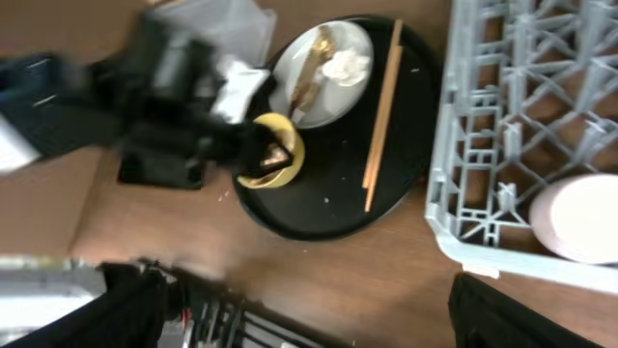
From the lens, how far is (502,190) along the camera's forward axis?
0.257 metres

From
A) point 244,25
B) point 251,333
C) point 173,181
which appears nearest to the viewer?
point 251,333

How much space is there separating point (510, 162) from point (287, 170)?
275mm

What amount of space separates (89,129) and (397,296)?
35.3 centimetres

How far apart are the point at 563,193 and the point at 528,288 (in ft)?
0.426

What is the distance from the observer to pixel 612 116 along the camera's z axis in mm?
297

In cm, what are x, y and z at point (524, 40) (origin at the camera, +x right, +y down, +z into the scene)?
(21.3, -12.9, 30.2)

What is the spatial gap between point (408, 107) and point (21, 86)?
1.303 feet

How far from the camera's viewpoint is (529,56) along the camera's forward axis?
34.3 centimetres

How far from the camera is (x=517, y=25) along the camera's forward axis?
0.945 feet

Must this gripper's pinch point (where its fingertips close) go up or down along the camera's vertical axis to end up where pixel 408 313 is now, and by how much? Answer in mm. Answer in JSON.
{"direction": "down", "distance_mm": 125}

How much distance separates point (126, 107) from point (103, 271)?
0.265 meters

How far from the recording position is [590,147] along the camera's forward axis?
262 millimetres

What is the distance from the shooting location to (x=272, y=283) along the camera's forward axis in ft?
1.525

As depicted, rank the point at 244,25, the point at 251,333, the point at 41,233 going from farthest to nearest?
the point at 41,233 → the point at 244,25 → the point at 251,333

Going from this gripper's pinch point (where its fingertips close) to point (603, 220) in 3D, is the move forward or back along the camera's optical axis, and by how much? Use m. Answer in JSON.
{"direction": "forward", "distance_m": 0.112}

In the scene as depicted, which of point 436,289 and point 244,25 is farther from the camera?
point 244,25

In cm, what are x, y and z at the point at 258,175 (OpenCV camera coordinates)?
(-5.9, 0.3, 38.6)

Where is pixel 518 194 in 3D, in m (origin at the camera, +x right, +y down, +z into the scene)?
(0.219, 0.022, 0.321)

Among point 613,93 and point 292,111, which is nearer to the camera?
point 613,93

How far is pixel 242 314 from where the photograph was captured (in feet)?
1.495

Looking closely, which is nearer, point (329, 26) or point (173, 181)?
point (329, 26)

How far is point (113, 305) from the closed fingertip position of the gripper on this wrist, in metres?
0.050

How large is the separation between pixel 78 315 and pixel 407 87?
43.6 cm

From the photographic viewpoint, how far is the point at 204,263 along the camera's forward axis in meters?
0.556

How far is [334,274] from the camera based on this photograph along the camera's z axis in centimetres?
41.6

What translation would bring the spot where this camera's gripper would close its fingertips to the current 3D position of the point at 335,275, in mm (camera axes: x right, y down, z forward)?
(39, 101, 320)
